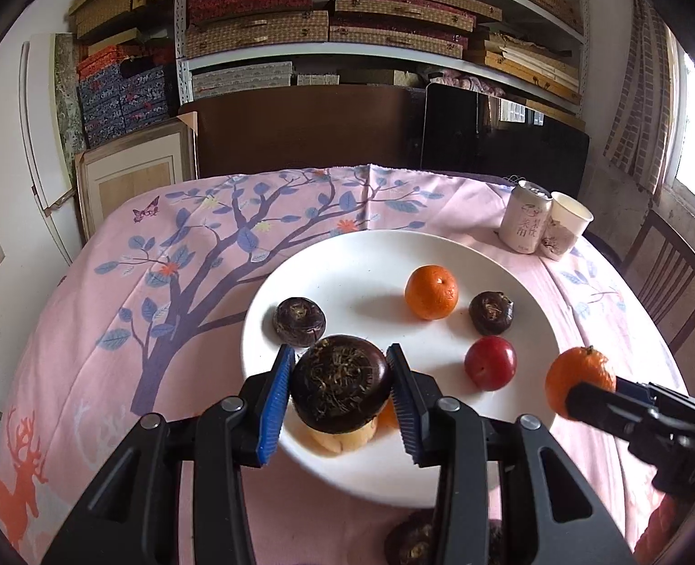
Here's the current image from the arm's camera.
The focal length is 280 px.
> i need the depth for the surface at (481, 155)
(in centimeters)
Somewhere near 95.7 centimeters.
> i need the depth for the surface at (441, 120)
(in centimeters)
Somewhere near 86.4 centimeters.
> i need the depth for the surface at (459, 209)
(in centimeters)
Somewhere near 41.0 centimeters.
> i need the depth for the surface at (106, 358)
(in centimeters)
Somewhere near 18.2 centimeters.
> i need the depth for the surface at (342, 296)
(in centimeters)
Somewhere near 25.3 centimeters.
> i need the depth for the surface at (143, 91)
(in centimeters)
Somewhere near 71.8 centimeters.
